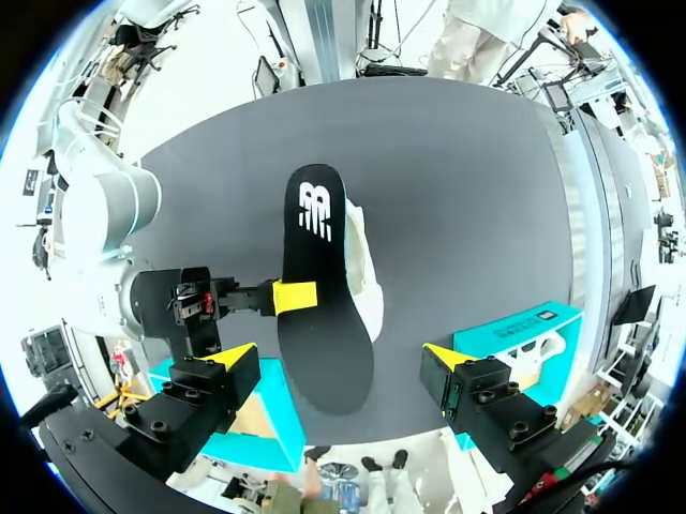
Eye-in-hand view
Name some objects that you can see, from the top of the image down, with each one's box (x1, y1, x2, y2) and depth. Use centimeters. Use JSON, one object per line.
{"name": "black monitor", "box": [254, 56, 280, 97], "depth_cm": 75.0}
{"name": "white shoe", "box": [346, 199, 384, 343], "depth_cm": 38.4}
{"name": "teal cardboard box", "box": [149, 358, 305, 473], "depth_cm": 51.2}

